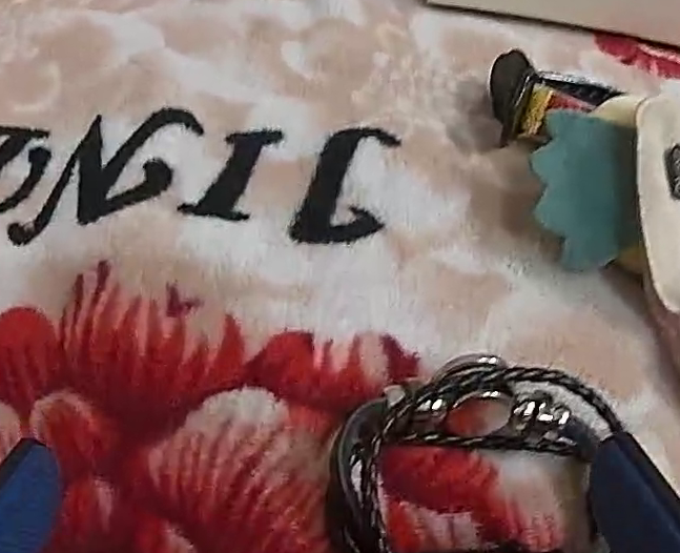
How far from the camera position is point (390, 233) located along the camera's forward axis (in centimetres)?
18.3

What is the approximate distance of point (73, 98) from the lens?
0.209 metres

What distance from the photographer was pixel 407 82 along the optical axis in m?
0.236

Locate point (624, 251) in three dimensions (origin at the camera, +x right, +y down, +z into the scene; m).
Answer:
(0.082, -0.007, 0.175)

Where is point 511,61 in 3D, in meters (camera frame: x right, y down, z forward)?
(0.064, -0.079, 0.226)

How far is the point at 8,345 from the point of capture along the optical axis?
14.2 cm

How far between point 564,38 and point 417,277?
0.179m

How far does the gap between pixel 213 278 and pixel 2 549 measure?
0.091 meters

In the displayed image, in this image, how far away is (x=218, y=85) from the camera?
0.725ft

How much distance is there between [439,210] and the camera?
0.632 ft

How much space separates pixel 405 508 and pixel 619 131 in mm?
121

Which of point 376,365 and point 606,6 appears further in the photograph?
point 606,6

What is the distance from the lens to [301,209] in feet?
0.606

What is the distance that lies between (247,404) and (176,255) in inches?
1.88

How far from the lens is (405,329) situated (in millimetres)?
161

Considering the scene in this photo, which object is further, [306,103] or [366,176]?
[306,103]
